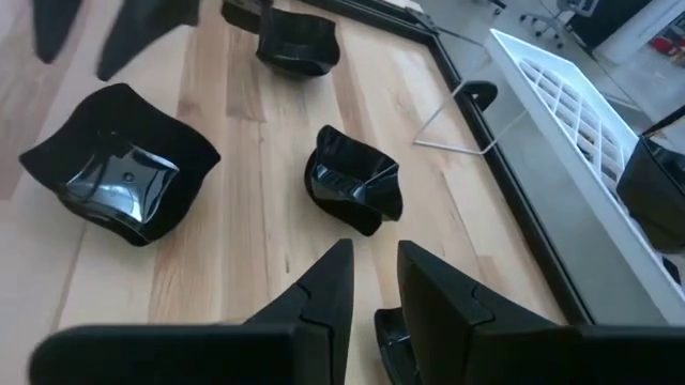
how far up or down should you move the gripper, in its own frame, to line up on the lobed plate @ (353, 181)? down 5.1 centimeters
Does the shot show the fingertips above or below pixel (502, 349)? above
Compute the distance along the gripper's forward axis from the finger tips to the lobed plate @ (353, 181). roughly 22.4 centimeters
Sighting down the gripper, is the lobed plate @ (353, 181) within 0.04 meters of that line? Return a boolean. false
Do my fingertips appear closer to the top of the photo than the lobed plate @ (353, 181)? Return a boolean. false
